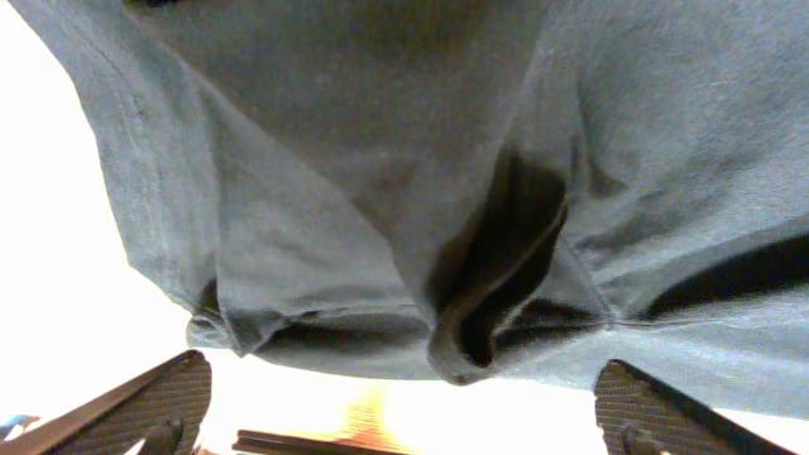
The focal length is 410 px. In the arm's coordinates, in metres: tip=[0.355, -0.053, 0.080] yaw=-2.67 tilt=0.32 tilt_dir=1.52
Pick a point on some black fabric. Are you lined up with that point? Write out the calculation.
Black fabric: at (510, 191)
Going straight down, the gripper lands at: (441, 168)
Offset right in the picture ≈ 0.026 m
Offset up in the picture ≈ -0.001 m
Picture right, in the arm's axes = (cos(yaw), sin(yaw)) = (cos(-2.67), sin(-2.67)) = (-0.891, -0.454)
Picture up, in the arm's axes = (-sin(yaw), cos(yaw)) = (0.454, -0.891)
Move = offset right · picture right + offset up · picture up = 0.026 · (-0.891, -0.454) + (-0.001) · (0.454, -0.891) = (-0.024, -0.011) m
Goal = tip + move = (0.355, -0.053) + (-0.024, -0.011) = (0.331, -0.064) m
Distance to move = √((-0.024)² + (-0.011)²) = 0.026 m
Lined up (within 0.02 m)? 0.026 ≥ 0.02, so no
